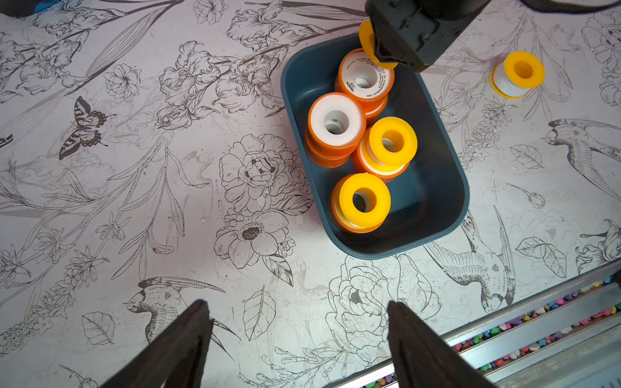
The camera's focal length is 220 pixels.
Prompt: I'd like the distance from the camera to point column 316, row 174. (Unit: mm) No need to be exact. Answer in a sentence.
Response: That's 303 millimetres.

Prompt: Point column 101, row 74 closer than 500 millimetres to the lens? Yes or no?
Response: Yes.

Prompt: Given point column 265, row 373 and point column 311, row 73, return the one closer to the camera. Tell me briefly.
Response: Should be point column 265, row 373.

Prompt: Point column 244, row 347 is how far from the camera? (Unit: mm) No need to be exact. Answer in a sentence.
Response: That's 262 millimetres.

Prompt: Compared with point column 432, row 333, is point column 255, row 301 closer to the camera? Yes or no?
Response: No.

